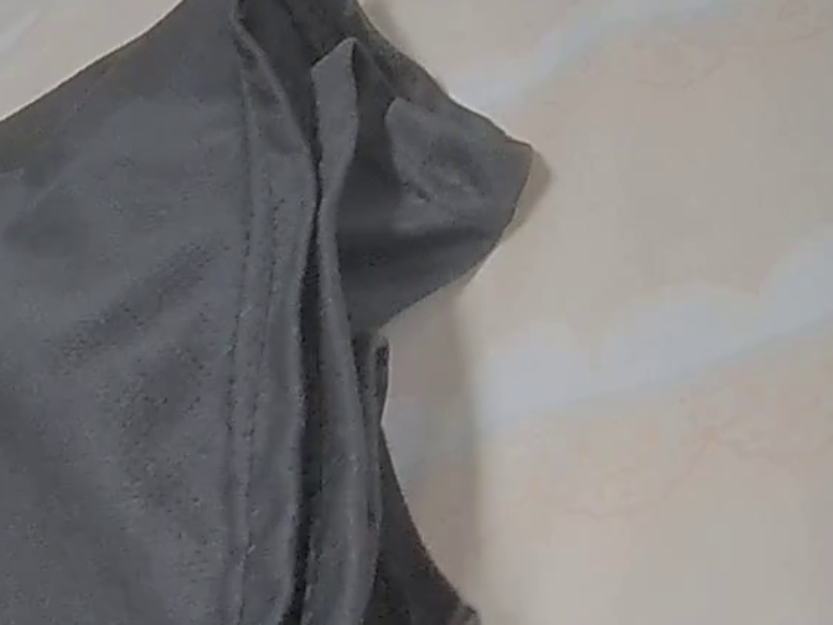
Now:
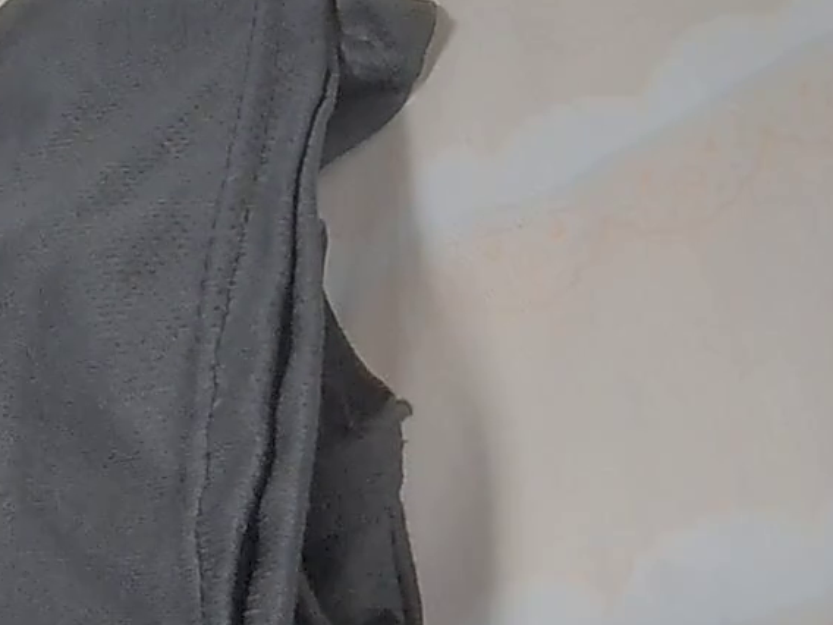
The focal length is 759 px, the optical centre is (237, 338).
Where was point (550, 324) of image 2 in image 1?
[635, 543]
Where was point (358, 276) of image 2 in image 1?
[428, 448]
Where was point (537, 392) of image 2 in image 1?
[612, 615]
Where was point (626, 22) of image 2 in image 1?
[750, 210]
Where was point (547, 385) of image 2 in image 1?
[624, 609]
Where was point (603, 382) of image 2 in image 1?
[684, 616]
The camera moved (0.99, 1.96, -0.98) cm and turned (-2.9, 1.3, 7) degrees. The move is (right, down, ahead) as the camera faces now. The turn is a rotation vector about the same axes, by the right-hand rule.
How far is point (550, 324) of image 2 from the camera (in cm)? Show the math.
Same point in image 1: (635, 543)
Lens distortion: too large to triangulate
Estimated depth ≈ 11.4 cm
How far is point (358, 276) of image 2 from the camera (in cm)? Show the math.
Same point in image 1: (428, 448)
Lens distortion: small
Corrected for the turn = (428, 448) rotated by (2.9, -1.3, -7) degrees = (418, 386)
Disparity in y = 386 − 276 = 110 px
Pixels from centre = 386 − 338 = 48 px
Depth = (focal length × move down − pixels from centre × move ahead) / disparity = (759 × 1.96 − 48 × (-0.98)) / 110 = (1487.64 − (-47.04)) / 110 = 1534.68 / 110 = 14.0 cm
